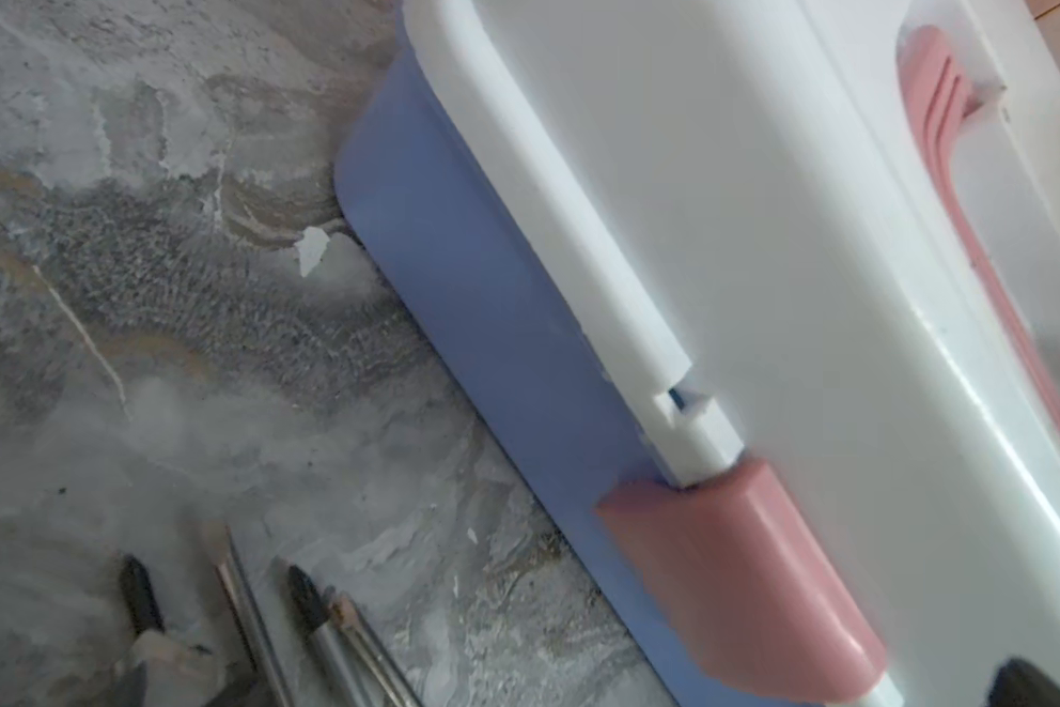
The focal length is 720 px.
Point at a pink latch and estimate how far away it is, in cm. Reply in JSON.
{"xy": [719, 547], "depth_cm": 14.0}
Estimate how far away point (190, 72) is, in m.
0.175
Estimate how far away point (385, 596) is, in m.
0.169
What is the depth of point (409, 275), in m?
0.180
